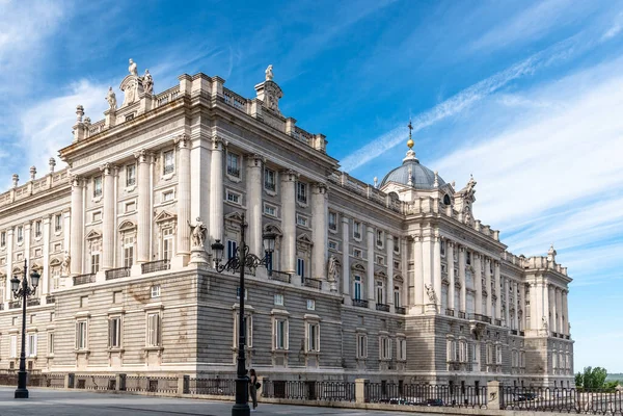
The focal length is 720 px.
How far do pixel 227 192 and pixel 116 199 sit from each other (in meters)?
8.43

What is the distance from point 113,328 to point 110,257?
489 cm

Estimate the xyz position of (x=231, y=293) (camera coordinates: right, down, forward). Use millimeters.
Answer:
(-4966, 5286, 44656)

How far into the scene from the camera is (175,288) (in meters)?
43.3

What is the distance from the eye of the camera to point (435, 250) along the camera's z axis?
7369 centimetres

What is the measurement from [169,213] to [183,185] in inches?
88.9

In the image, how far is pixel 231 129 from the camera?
155 ft

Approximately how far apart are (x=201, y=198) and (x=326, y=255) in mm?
14039

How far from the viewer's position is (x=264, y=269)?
1887 inches

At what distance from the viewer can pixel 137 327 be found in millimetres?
45125

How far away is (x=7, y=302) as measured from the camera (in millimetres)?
65125

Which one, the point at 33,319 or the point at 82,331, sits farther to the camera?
the point at 33,319

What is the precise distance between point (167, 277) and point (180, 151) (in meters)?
7.93

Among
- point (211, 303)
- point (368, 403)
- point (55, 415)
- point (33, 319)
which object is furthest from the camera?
point (33, 319)

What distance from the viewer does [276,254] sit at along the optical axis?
50438 millimetres

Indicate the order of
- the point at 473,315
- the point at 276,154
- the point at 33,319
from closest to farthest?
the point at 276,154, the point at 33,319, the point at 473,315

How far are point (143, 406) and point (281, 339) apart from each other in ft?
66.0

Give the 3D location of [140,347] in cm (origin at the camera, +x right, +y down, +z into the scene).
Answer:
(-1054, 862, 4466)

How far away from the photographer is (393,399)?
4228 centimetres

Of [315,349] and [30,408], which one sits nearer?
[30,408]

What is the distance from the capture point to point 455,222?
7744cm

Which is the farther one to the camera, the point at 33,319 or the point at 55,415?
the point at 33,319

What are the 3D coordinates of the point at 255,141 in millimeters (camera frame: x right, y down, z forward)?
(-3773, -4479, 49156)
